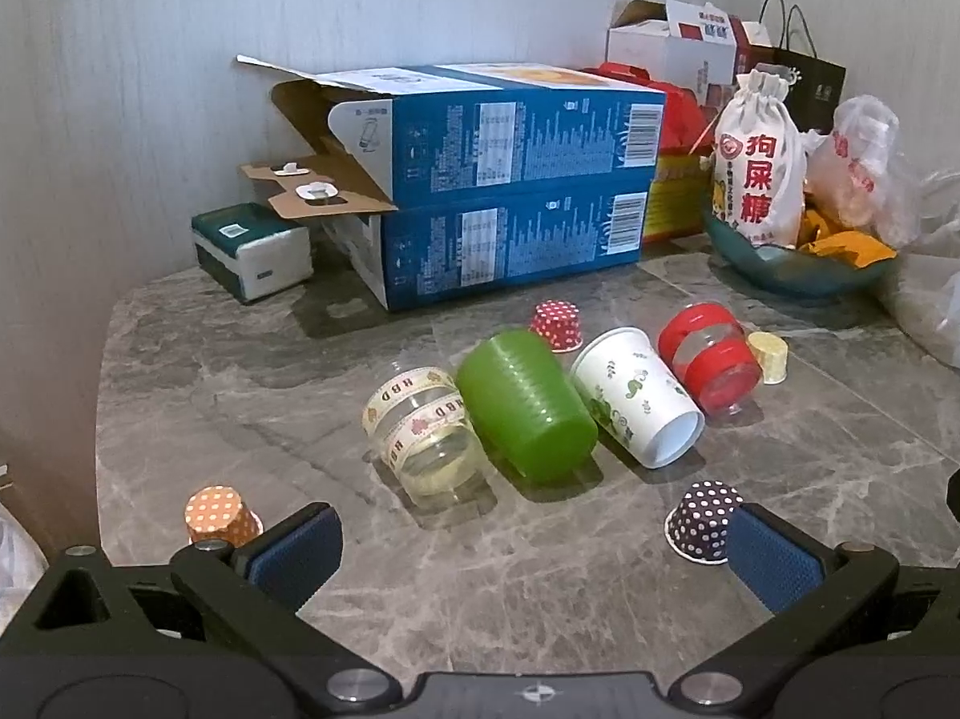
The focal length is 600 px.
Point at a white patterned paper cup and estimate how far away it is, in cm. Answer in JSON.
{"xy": [633, 395], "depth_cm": 38.0}
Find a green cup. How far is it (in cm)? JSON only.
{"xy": [526, 409], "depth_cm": 35.9}
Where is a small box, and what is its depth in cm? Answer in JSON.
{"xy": [254, 253], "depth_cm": 53.5}
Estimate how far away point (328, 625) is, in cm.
28.0
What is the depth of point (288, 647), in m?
0.065
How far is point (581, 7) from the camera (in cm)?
75.6
